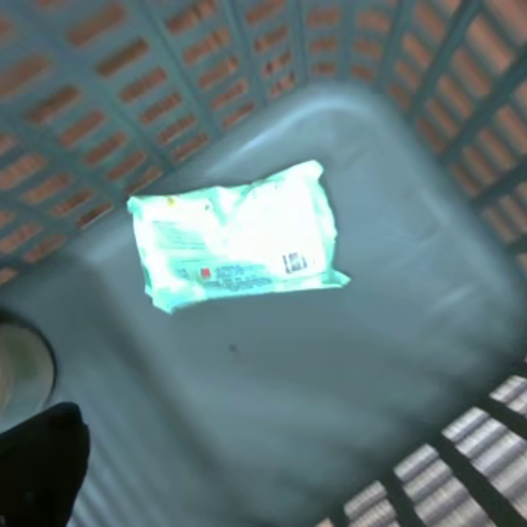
Relative to the camera, the pale green packet sits at a depth of 0.287 metres.
The off-center distance of the pale green packet from the gripper centerline is 0.055 metres left.
